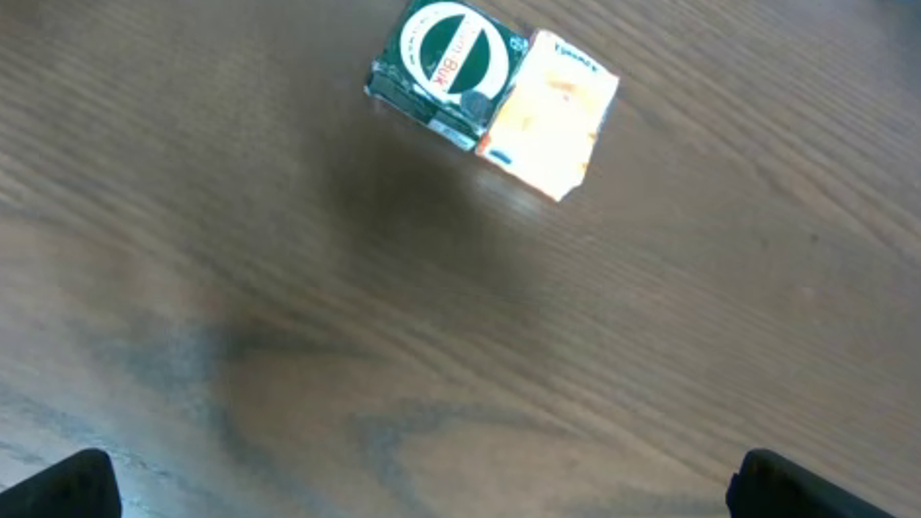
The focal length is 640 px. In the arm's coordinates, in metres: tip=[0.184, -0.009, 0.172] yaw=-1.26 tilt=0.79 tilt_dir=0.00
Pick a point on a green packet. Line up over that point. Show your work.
Green packet: at (446, 61)
Going straight down, the gripper lands at: (285, 463)
Offset right in the image ≈ 0.062 m
Offset up in the image ≈ 0.186 m
Image right, in the arm's axes = (cos(yaw), sin(yaw)) = (cos(-1.26), sin(-1.26)) = (0.306, -0.952)
Image up, in the arm's axes = (-sin(yaw), cos(yaw)) = (0.952, 0.306)
Move = offset right × image right + offset up × image up = 0.062 × (0.306, -0.952) + 0.186 × (0.952, 0.306) = (0.196, -0.002) m
New position = tip + move = (0.184, -0.009) + (0.196, -0.002) = (0.380, -0.011) m
Distance to move = √(0.196² + (-0.002)²) = 0.196 m
Lined up already (within 0.02 m)? 0.196 ≥ 0.02, so no
